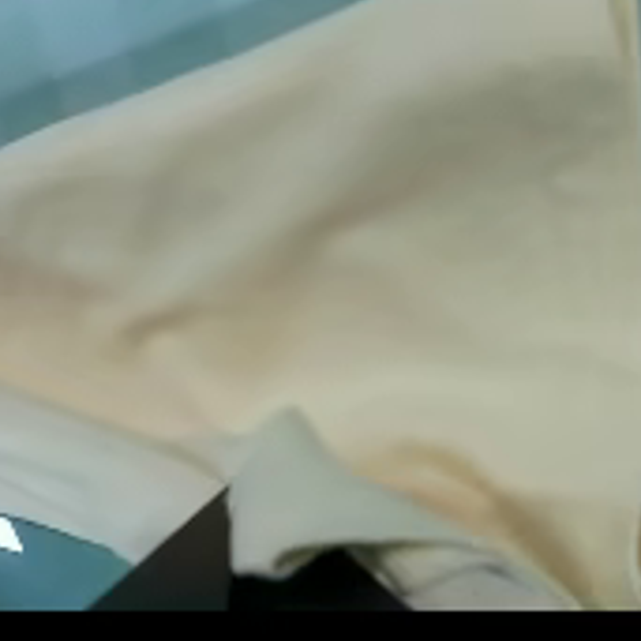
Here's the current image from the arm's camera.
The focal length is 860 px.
What distance is point (125, 73) from the camera at? (in cm) Tell me briefly.
Around 26.9 cm.
In this image, is point (80, 54) over 60 cm away from the camera? Write 1 for yes and 0 for no.
0
depth of point (69, 5)
(in cm) Tell me briefly.
Estimated at 27.5 cm.
